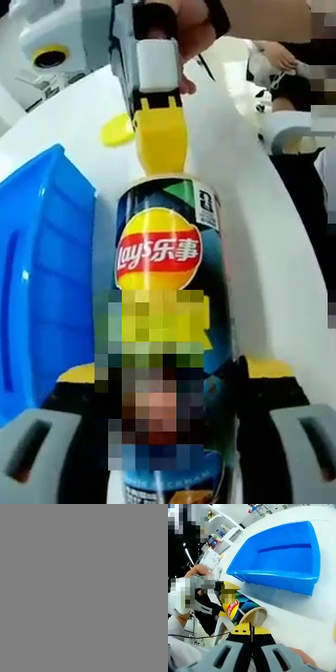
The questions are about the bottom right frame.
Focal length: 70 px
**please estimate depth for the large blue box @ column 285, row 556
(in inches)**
7.0 inches.

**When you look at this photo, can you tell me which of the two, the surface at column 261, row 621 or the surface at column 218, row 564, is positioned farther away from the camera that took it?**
The surface at column 218, row 564.

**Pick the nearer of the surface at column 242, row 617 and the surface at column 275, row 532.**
The surface at column 242, row 617.

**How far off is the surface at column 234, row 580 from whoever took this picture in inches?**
12.5 inches.

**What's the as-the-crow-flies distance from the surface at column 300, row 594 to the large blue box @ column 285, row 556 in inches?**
4.5 inches.

